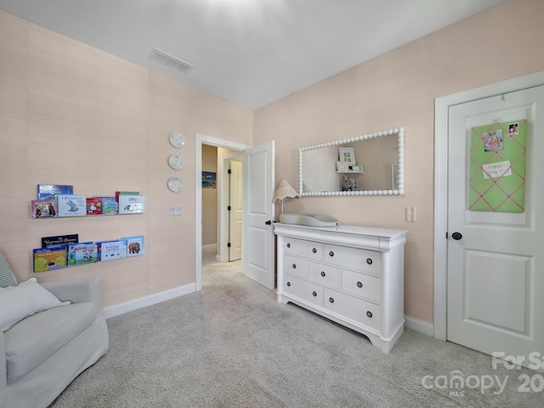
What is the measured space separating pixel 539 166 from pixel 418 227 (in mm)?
900

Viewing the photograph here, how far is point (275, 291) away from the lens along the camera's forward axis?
116 inches

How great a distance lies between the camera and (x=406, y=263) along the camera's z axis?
2.10 meters

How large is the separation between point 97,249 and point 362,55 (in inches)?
134

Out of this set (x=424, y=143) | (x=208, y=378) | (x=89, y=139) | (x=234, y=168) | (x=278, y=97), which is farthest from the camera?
(x=234, y=168)

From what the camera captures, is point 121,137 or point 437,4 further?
point 121,137

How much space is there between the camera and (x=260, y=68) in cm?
259

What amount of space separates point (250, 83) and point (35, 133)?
2.21 meters

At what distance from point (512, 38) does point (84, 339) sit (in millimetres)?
3836

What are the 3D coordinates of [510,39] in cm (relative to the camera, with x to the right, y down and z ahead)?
(181, -125, 158)

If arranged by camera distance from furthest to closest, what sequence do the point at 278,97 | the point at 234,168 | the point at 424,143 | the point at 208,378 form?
the point at 234,168
the point at 278,97
the point at 424,143
the point at 208,378

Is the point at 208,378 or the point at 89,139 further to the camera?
the point at 89,139

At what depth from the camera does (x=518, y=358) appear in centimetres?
156

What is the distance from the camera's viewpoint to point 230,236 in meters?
4.59

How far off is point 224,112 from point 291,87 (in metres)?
1.06

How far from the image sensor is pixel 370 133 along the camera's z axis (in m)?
2.34

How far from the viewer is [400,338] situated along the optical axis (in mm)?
1948

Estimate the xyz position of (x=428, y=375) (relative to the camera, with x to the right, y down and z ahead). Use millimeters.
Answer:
(1114, 1215, 1512)

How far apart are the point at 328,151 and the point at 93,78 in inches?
102

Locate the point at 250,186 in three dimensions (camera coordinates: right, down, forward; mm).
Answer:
(-323, -270, 3537)

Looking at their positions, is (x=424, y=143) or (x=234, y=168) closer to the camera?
(x=424, y=143)

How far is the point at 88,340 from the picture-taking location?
1703mm

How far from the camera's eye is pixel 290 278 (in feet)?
8.57
